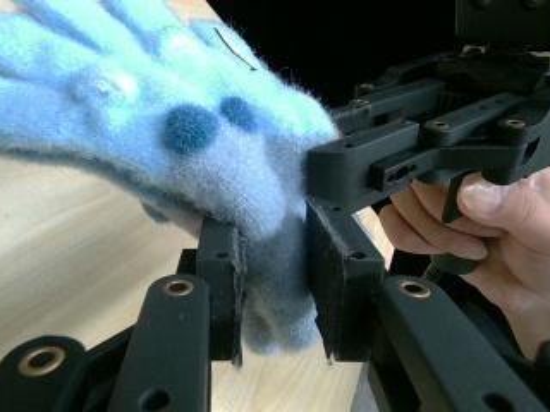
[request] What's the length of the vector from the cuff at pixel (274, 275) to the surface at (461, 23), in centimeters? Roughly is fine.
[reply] 16 cm.
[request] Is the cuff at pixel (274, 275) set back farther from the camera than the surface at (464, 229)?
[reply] Nope.
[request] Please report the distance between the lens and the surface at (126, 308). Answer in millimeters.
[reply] 197 mm.
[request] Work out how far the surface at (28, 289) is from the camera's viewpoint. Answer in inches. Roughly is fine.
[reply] 7 in.
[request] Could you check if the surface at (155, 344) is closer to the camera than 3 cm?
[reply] Nope.
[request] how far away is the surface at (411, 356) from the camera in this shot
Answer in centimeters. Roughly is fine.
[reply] 5 cm.
